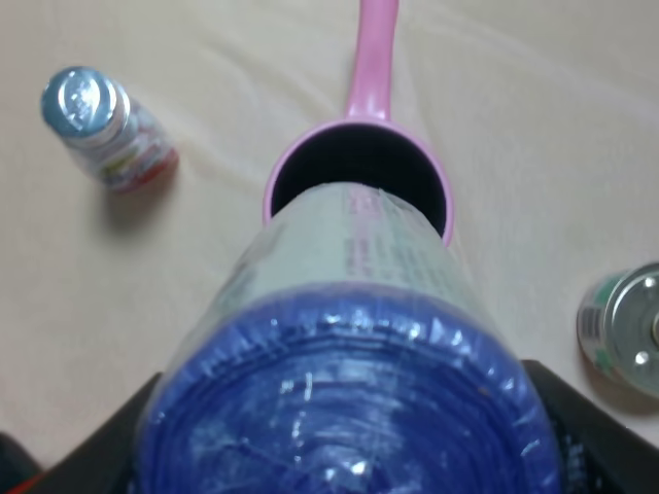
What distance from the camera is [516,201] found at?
0.337 m

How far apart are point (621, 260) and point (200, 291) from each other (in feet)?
0.738

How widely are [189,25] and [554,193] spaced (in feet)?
0.713

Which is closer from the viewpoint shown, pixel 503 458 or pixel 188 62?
pixel 503 458

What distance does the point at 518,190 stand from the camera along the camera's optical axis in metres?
0.338

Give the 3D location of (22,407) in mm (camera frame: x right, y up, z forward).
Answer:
(-153, -79, 315)

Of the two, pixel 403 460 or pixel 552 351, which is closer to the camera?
pixel 403 460

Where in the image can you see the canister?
[359,340]

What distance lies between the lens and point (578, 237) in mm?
336

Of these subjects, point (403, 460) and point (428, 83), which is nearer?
point (403, 460)

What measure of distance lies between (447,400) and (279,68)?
291 millimetres

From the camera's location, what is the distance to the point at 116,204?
1.071 ft

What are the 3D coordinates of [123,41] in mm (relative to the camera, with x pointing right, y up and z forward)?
(-109, 112, 335)

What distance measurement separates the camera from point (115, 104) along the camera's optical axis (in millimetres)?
258

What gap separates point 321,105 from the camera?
0.337m

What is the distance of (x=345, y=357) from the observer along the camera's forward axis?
74 millimetres

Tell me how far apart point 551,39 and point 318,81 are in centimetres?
13.2

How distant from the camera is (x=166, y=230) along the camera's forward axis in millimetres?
326
